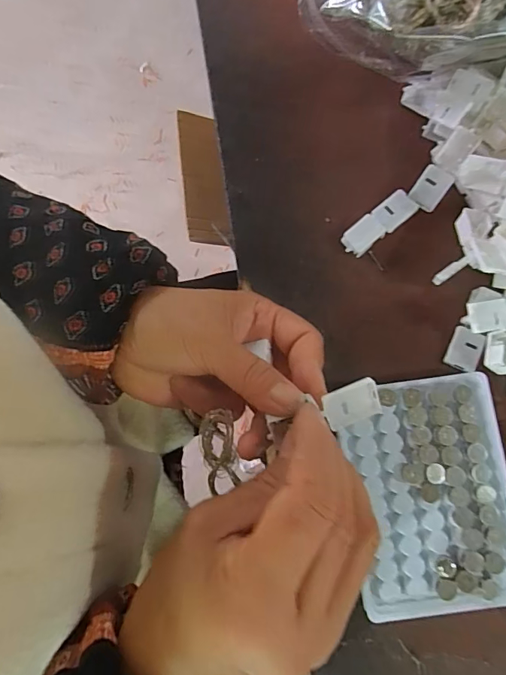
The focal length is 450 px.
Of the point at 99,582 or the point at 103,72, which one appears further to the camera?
the point at 103,72

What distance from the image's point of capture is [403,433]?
0.277 m

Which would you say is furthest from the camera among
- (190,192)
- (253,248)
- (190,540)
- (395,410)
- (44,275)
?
(190,192)

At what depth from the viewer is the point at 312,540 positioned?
16.2 cm

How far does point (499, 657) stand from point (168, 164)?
109.3cm

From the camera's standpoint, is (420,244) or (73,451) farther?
(420,244)

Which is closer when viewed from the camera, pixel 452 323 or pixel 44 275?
pixel 44 275

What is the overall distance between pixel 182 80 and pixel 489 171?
3.490ft

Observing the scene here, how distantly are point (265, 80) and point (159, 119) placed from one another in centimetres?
90.3

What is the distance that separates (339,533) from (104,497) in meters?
0.124

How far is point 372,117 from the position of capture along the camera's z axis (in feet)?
1.039

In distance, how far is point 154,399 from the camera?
0.836 ft

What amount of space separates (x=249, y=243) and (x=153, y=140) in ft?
3.085

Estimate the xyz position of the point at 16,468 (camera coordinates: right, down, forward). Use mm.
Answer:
(-98, 54, 194)

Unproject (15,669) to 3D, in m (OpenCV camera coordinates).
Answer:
(-0.084, 0.118, 0.170)

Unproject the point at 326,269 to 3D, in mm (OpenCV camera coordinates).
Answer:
(51, -47, 306)

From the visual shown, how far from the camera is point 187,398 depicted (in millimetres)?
249

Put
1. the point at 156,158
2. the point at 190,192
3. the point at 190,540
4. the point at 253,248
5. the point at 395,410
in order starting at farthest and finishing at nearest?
the point at 156,158, the point at 190,192, the point at 253,248, the point at 395,410, the point at 190,540

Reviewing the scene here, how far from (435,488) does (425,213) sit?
180 mm

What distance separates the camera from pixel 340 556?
6.86 inches

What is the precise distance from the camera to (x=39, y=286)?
0.810 ft

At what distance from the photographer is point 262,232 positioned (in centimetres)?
31.2

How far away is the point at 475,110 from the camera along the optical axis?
0.935 feet
